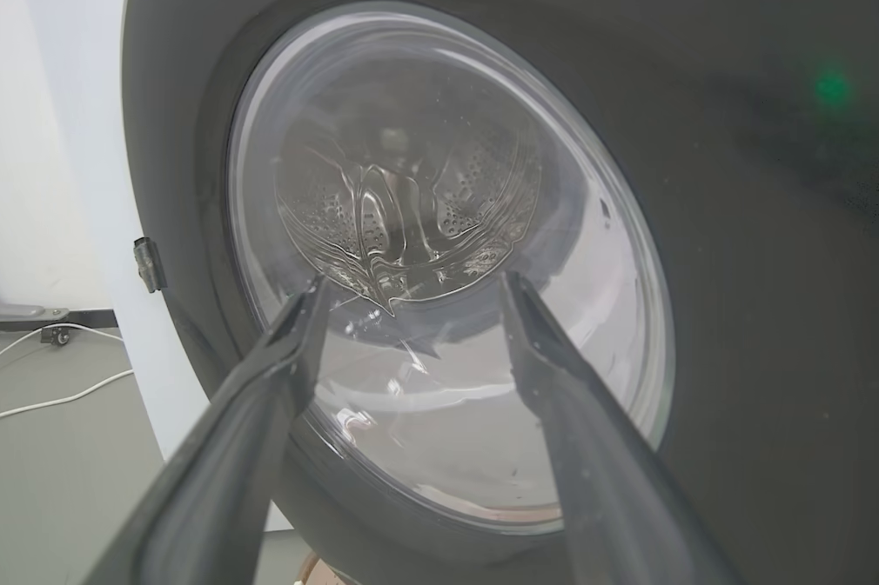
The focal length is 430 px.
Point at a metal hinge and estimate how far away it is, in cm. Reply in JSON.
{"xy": [149, 262], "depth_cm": 36.4}
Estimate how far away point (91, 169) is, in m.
0.36
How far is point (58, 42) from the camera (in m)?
0.32
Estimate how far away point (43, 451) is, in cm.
72.6
